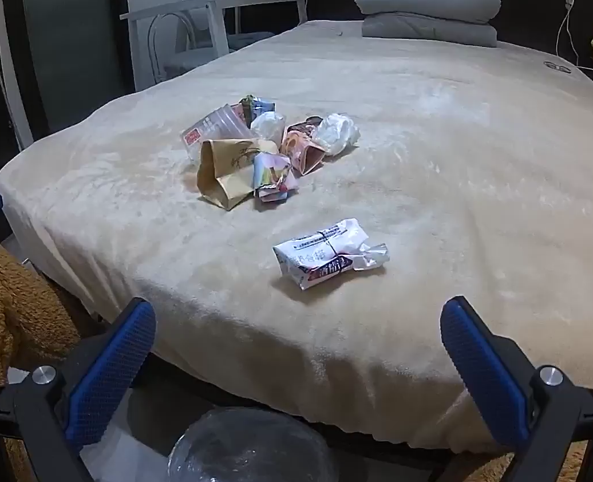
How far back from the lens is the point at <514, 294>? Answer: roughly 10.0 in
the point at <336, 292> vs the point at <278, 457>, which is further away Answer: the point at <278, 457>
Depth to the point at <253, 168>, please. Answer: roughly 15.1 in
